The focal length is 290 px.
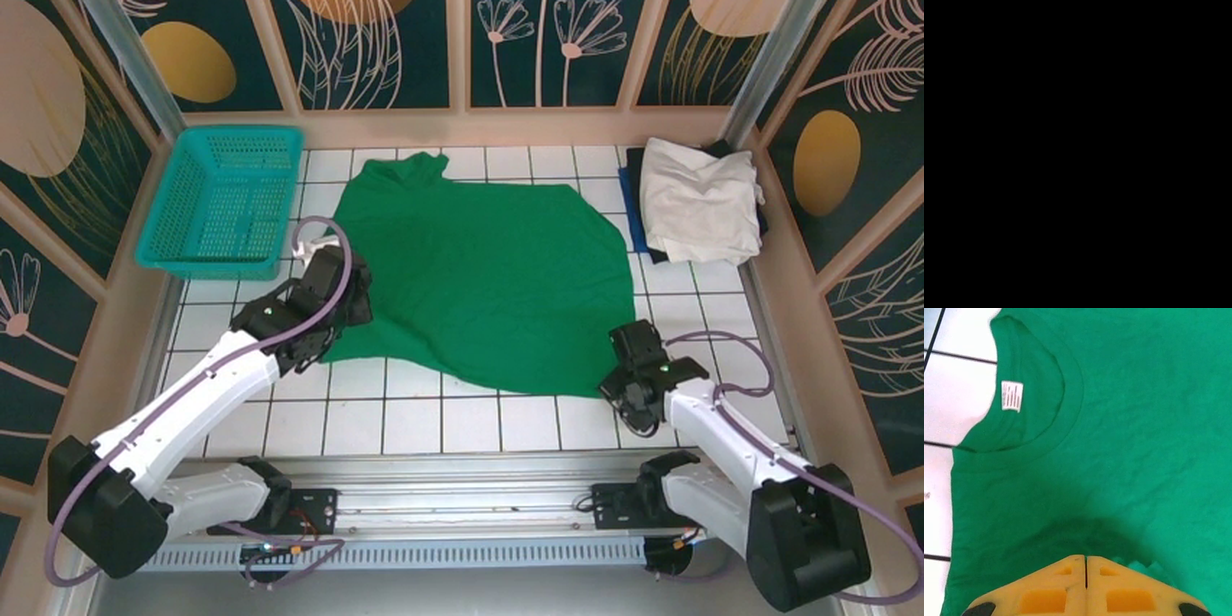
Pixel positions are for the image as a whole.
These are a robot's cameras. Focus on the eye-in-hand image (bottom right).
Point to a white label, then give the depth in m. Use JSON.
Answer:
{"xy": [1012, 396], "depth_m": 0.296}

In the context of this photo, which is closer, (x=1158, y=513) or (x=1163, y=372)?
(x=1158, y=513)

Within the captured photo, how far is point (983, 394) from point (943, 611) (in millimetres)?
201

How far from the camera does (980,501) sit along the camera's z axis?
26.2cm

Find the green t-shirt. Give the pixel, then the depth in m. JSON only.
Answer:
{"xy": [1177, 434], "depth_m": 0.311}

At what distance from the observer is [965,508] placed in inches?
10.20

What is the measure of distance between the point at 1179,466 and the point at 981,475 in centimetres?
19.6

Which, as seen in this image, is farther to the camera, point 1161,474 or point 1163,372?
point 1163,372

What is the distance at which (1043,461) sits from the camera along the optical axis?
281 mm

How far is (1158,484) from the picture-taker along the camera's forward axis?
291mm

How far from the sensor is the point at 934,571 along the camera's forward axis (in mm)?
245

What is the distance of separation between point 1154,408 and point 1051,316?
0.156m

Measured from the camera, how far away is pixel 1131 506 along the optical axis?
0.921 ft

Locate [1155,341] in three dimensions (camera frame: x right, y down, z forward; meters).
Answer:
(0.091, -0.142, 0.344)

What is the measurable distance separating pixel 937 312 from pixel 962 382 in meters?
0.092

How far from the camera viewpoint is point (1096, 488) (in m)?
0.282

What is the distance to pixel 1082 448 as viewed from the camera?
29.1cm

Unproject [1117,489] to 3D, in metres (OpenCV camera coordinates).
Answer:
(0.038, 0.027, 0.284)

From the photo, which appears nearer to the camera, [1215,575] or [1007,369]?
[1215,575]
